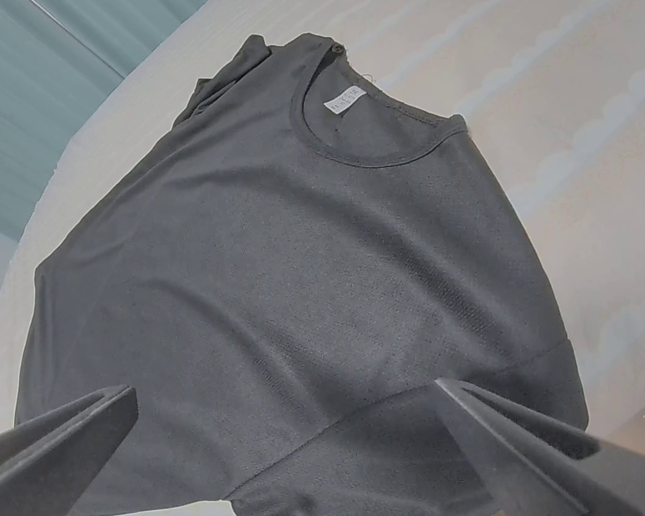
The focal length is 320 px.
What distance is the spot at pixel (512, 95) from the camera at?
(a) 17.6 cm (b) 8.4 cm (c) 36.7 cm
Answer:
(a) 17.6 cm
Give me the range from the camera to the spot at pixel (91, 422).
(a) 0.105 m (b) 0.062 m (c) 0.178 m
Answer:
(b) 0.062 m
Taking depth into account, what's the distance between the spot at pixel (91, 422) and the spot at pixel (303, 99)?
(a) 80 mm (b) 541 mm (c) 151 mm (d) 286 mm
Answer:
(d) 286 mm
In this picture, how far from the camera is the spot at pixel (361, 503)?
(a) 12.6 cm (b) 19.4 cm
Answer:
(a) 12.6 cm
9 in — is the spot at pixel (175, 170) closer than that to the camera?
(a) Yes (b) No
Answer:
(b) No
